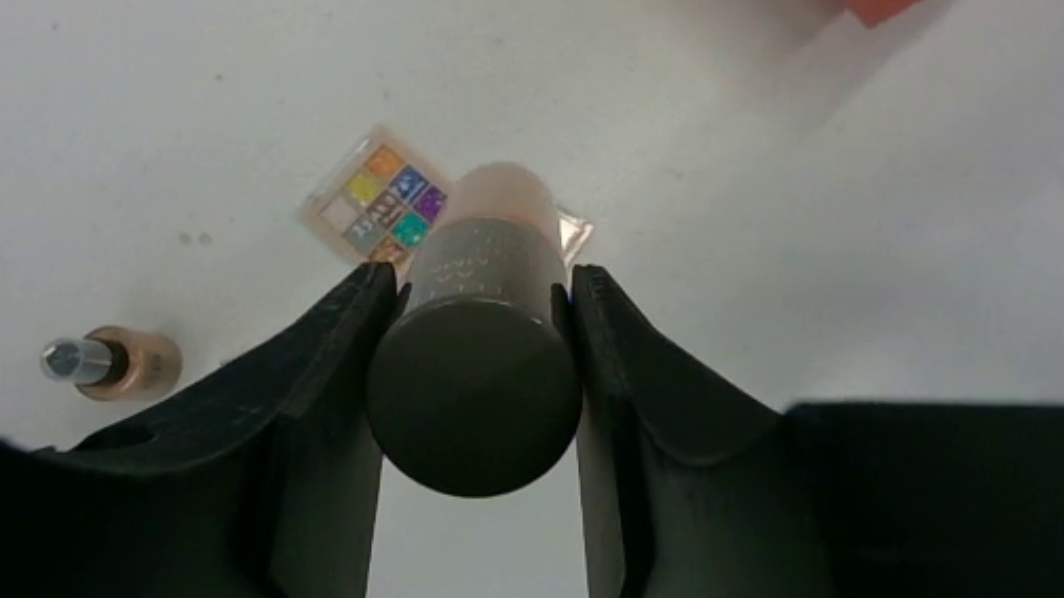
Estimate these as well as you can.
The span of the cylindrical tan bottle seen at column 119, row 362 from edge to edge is 35mm.
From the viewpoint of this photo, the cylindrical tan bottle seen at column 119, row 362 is 391mm away.
